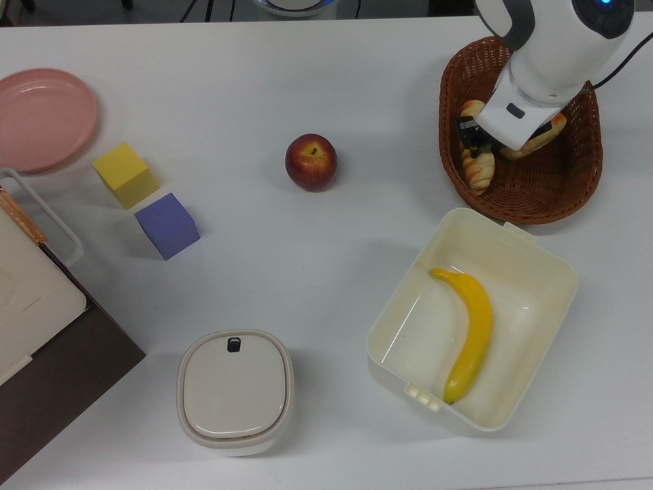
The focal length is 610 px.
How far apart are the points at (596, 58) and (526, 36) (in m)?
0.077
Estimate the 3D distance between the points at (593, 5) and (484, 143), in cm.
29.3
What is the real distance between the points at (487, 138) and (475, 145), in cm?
4.2
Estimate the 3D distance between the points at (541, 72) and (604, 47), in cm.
7.1
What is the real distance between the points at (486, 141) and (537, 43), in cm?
22.8
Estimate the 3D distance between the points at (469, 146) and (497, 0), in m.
0.259
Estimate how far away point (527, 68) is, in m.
0.667
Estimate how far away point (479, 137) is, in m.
0.874
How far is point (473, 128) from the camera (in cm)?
82.5
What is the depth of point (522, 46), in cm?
65.7
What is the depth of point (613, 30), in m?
0.580
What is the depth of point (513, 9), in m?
0.626
